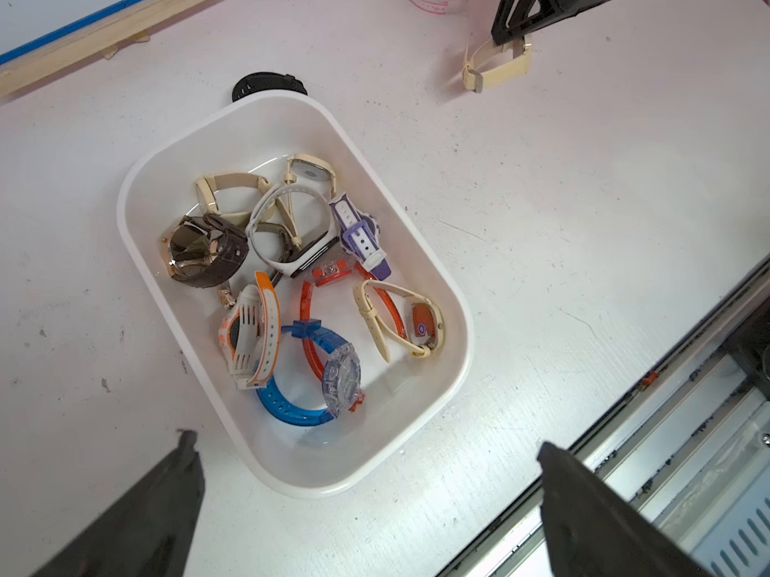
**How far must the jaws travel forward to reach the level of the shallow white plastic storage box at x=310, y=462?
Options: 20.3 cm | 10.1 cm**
10.1 cm

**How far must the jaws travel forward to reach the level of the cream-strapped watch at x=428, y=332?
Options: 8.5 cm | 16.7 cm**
16.7 cm

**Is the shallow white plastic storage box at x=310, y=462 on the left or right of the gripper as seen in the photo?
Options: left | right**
left

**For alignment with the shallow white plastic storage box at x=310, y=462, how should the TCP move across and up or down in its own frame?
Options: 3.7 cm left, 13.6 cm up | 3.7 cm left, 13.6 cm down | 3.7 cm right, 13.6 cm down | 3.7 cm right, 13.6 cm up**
3.7 cm left, 13.6 cm down

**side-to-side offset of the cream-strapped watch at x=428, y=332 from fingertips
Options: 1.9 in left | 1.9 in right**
1.9 in right

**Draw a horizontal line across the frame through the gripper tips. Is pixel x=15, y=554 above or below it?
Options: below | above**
below

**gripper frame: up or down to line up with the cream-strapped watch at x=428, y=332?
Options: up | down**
down

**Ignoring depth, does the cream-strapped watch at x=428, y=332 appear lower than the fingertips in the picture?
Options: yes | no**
no

